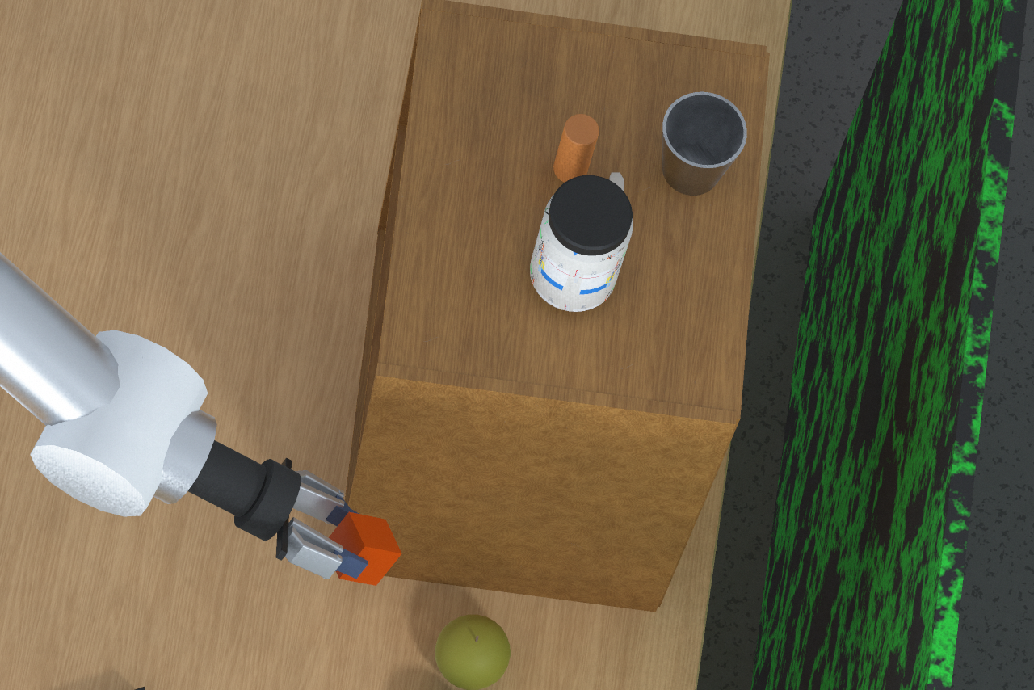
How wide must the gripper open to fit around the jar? 0.07 m
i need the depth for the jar 3.34 m
